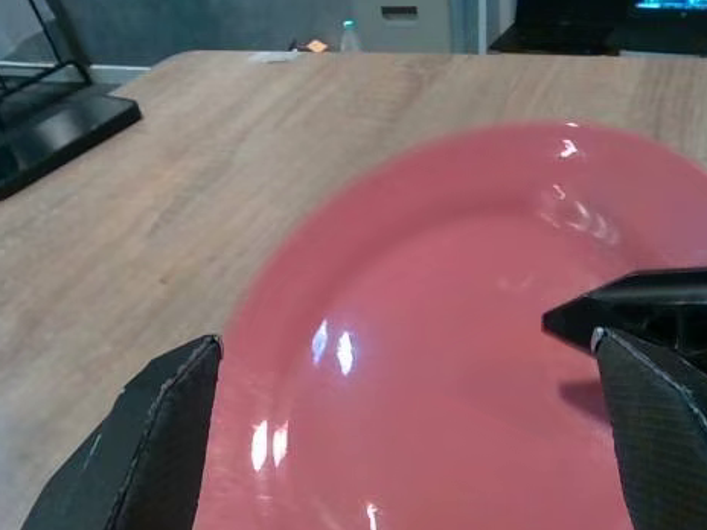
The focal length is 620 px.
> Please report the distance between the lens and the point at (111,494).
0.068 meters.
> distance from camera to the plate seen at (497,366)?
0.207 meters.
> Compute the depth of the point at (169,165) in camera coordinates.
0.493 meters.
